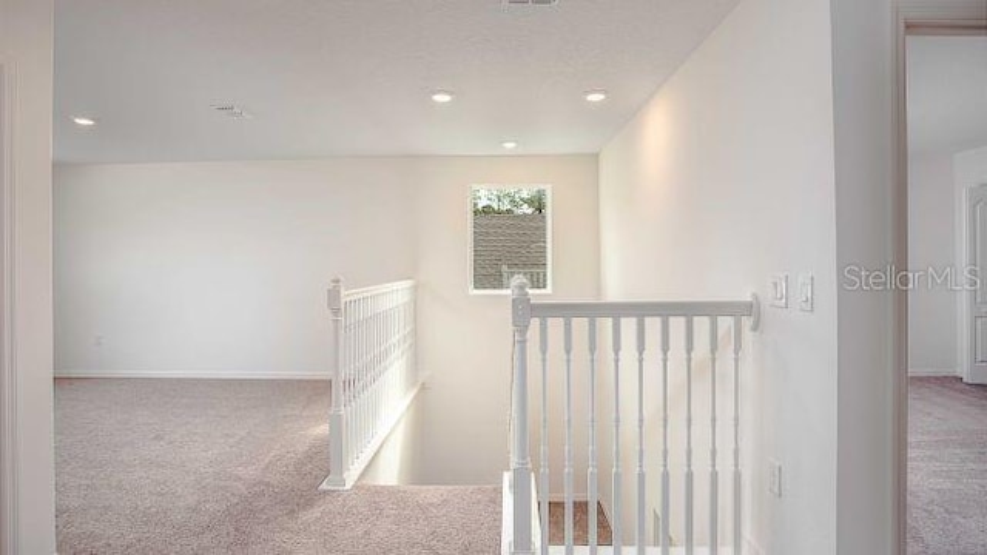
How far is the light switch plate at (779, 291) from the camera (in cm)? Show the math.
Endpoints: (780, 274), (780, 308)
True size ≈ 12.5 cm
Apparent size = 308 - 274 = 34 px
Focal length ≈ 570 px
Depth = focal length · true size / apparent size = 570 · 12.5 / 34 = 209.6 cm
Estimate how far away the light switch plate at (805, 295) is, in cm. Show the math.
Endpoints: (805, 274), (805, 312)
True size ≈ 12.6 cm
Apparent size = 312 - 274 = 38 px
Depth = focal length · true size / apparent size = 570 · 12.6 / 38 = 189.0 cm
